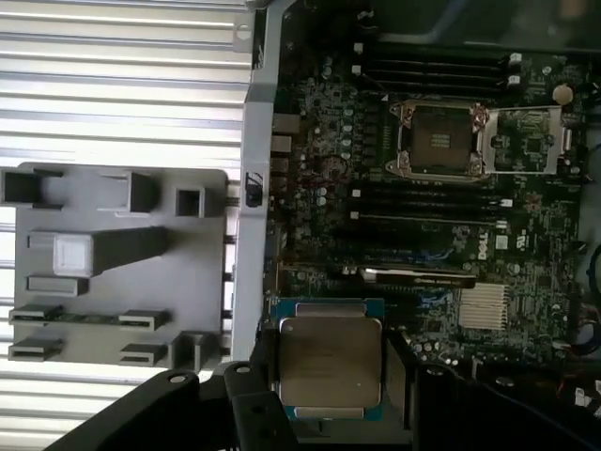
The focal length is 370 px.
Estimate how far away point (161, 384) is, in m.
0.097
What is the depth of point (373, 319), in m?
0.155
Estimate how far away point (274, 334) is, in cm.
15.6
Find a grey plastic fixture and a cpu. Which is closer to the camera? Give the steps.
Grey plastic fixture: at (113, 253), depth ≈ 27.5 cm
Cpu: at (328, 362), depth ≈ 15.5 cm
Compare the depths: 15.5 < 27.5
Closer to the camera: cpu
